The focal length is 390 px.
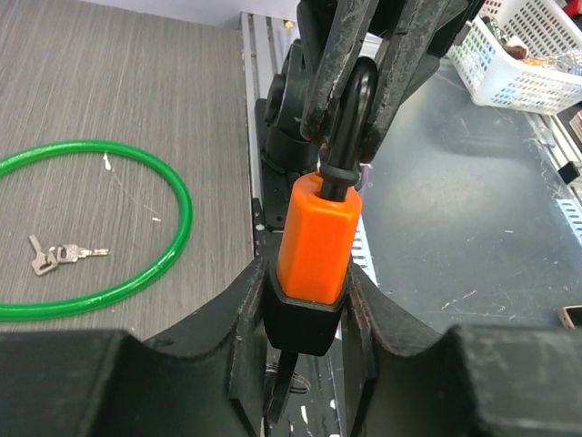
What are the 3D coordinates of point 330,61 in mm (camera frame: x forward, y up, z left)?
(94, 38, -10)

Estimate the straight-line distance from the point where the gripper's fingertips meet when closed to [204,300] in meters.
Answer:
0.238

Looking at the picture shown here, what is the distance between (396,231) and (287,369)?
1.189 feet

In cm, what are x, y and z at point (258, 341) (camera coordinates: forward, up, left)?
(9.9, -3.1, 0.8)

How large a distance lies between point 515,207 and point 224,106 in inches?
16.82

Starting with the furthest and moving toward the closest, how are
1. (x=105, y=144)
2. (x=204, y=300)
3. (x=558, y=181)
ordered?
(x=558, y=181) → (x=105, y=144) → (x=204, y=300)

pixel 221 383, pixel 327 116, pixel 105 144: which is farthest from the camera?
pixel 105 144

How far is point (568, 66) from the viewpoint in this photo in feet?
2.009

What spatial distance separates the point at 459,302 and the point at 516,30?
688mm

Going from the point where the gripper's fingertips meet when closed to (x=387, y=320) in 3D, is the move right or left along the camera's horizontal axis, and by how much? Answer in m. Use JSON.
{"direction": "right", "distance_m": 0.017}

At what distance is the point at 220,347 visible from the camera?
6.8 centimetres

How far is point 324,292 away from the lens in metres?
0.108

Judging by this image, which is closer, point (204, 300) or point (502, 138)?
point (204, 300)

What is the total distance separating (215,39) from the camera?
0.589 meters

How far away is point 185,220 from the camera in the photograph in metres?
0.395

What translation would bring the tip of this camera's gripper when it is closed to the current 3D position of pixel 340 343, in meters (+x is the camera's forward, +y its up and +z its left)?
(0.220, -0.100, -0.043)

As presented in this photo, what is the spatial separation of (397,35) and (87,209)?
14.55 inches

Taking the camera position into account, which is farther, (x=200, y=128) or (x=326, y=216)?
(x=200, y=128)

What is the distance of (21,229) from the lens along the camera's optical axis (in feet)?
1.181

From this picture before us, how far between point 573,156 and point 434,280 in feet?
1.445

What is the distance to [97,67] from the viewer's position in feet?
1.624

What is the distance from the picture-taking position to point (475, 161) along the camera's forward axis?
577 mm

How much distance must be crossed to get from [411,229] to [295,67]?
237 mm

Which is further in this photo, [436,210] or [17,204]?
[436,210]

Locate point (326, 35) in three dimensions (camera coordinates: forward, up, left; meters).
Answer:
(0.135, 0.063, -0.012)

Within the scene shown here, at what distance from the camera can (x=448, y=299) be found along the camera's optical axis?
42.8 centimetres

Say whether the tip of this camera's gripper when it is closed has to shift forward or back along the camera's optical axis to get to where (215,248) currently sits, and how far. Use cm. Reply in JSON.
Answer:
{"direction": "forward", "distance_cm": 24.7}
